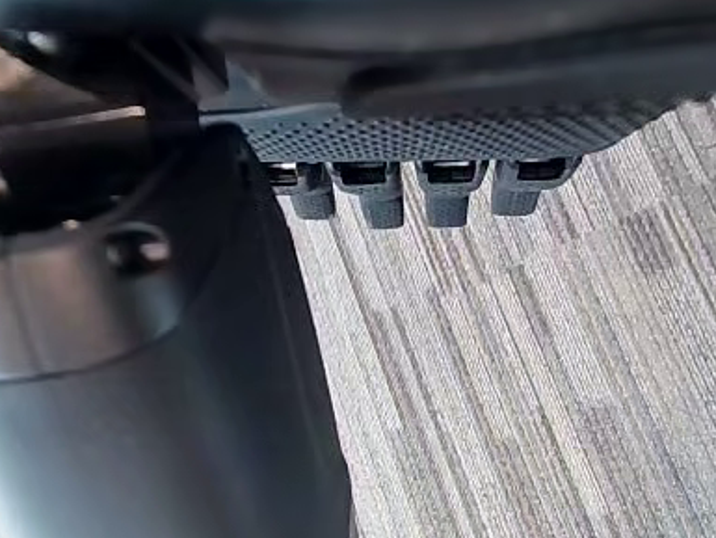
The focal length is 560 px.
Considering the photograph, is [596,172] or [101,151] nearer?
[101,151]

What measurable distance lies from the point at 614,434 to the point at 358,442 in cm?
31.7

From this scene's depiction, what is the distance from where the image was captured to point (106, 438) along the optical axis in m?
0.045

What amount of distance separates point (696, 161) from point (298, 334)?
0.623 meters

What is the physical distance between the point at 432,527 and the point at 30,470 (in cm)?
70.1

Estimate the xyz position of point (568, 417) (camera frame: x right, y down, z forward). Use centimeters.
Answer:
(23.4, 16.5, 60.2)

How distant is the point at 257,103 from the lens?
2.53 inches

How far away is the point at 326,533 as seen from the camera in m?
0.063

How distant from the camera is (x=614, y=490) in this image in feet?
1.875

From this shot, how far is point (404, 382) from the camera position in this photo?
703 millimetres

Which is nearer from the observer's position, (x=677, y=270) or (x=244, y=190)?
(x=244, y=190)

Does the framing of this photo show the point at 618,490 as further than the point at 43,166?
Yes

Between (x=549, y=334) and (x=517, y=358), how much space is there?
0.046m

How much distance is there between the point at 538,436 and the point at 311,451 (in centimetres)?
61.7

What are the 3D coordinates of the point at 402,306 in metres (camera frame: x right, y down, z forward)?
(0.058, 0.048, 0.713)

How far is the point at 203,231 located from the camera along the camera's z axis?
0.161 ft

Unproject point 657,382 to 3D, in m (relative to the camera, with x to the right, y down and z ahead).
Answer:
(0.311, 0.118, 0.561)

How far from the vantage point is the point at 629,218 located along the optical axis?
0.590 meters

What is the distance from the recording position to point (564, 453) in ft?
1.967

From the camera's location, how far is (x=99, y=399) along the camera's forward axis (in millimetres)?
44

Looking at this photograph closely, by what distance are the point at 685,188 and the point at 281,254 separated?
0.615 metres
